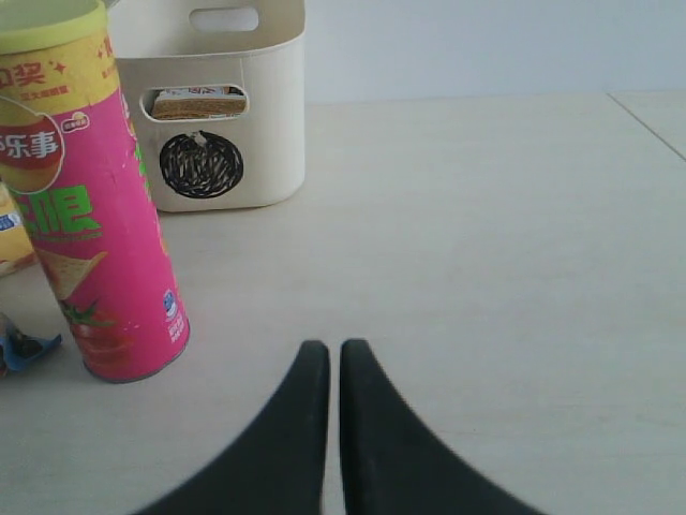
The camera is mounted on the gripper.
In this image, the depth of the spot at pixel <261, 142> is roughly 43.0 cm.
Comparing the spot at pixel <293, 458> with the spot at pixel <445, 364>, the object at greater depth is the spot at pixel <445, 364>.
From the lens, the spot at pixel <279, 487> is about 6.4 cm away.
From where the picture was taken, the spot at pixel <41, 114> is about 22.4 cm away.
